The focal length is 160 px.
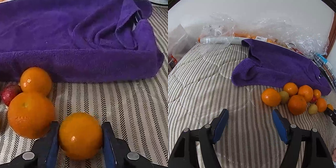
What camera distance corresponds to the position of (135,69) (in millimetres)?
146

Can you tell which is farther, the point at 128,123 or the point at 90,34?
the point at 90,34

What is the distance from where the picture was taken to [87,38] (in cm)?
20.5

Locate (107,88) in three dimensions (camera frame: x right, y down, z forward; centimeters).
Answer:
(2.4, 0.5, 15.8)

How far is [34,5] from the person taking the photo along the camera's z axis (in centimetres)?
29.0

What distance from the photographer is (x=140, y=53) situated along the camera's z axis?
138 mm

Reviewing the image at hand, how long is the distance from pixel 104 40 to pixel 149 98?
9.6cm

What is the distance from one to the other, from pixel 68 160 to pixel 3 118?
0.257 feet

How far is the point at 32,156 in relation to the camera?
2.91 inches

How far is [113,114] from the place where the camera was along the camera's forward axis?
0.138 metres

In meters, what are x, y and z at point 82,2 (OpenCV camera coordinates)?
(-0.002, -0.159, 0.280)

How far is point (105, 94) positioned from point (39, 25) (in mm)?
174

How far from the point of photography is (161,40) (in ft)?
0.700

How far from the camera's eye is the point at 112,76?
0.500 ft

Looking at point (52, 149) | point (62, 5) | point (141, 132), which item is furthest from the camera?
point (62, 5)

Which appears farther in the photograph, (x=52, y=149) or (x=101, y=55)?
(x=101, y=55)

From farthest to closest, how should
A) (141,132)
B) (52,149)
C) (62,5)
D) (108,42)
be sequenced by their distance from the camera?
(62,5) > (108,42) > (141,132) > (52,149)

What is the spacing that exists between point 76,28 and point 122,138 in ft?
0.538

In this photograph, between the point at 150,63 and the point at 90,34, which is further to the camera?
the point at 90,34

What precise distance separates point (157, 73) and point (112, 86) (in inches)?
2.29

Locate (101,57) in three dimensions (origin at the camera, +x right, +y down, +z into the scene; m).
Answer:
(0.016, -0.024, 0.141)

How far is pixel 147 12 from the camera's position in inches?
10.03

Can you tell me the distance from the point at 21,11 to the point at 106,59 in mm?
251
